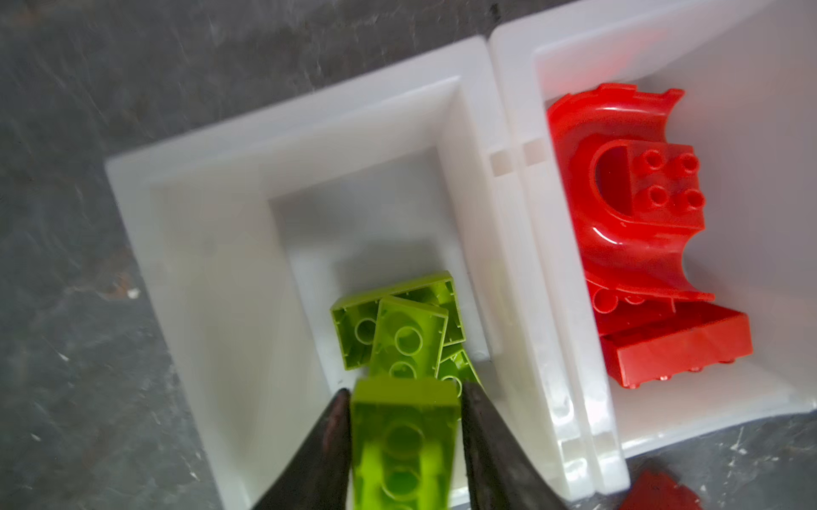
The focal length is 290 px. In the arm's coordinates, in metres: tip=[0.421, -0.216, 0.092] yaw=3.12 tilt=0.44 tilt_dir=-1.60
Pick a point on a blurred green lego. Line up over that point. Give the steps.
Blurred green lego: pixel (404, 442)
Spot straight below the gripper: (408, 406)
Offset right in the picture: about -0.001 m
Offset up in the picture: about -0.002 m
Picture right, in the arm's axes = (cos(yaw), sin(yaw)) = (cos(3.12), sin(3.12)) = (-1.000, 0.022)
Picture up, in the arm's axes = (-sin(yaw), cos(yaw)) = (-0.022, -1.000)
Move = offset right * picture right + offset up * picture up = -0.001 * (-1.000, 0.022) + (-0.002) * (-0.022, -1.000) = (0.001, 0.002) m
Goal = tip + move = (0.421, -0.216) + (0.001, 0.002) = (0.422, -0.214) m
Length of the move = sqrt(0.001^2 + 0.002^2) = 0.002 m
Lined up before the move (within 0.02 m)? 0.002 < 0.02, so yes
